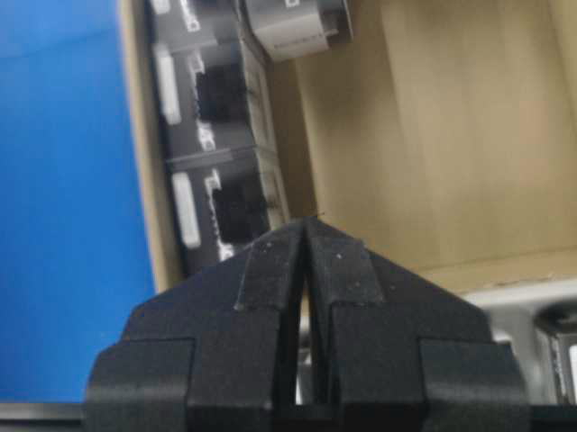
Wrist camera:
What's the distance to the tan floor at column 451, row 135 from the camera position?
The camera sees the tan floor at column 451, row 135 at a depth of 31.7cm.

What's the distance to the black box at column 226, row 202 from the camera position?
The camera sees the black box at column 226, row 202 at a depth of 28.3cm.

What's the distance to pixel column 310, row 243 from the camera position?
The camera sees pixel column 310, row 243 at a depth of 13.3cm.

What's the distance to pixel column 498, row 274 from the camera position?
The camera sees pixel column 498, row 274 at a depth of 29.8cm.

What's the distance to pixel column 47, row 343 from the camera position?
The camera sees pixel column 47, row 343 at a depth of 35.1cm.

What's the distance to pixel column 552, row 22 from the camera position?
The camera sees pixel column 552, row 22 at a depth of 31.1cm.

